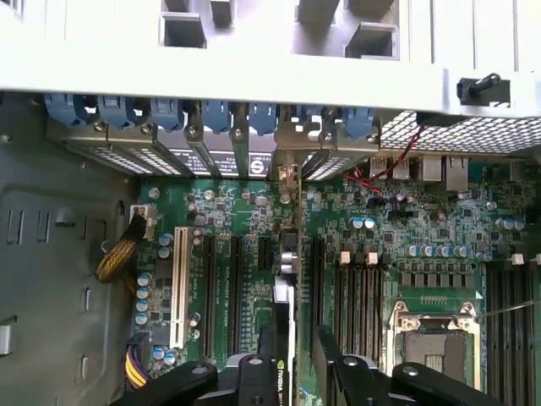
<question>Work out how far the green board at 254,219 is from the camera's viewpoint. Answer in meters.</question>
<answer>Roughly 0.26 meters from the viewpoint.</answer>
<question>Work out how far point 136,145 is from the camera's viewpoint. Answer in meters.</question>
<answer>Roughly 0.15 meters from the viewpoint.</answer>
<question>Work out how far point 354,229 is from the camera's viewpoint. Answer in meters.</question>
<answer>Roughly 0.26 meters from the viewpoint.</answer>
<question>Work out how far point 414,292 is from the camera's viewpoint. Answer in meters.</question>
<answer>Roughly 0.26 meters from the viewpoint.</answer>
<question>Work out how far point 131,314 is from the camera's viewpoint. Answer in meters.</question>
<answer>Roughly 0.24 meters from the viewpoint.</answer>
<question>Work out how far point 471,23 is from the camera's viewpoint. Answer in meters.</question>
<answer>Roughly 0.31 meters from the viewpoint.</answer>
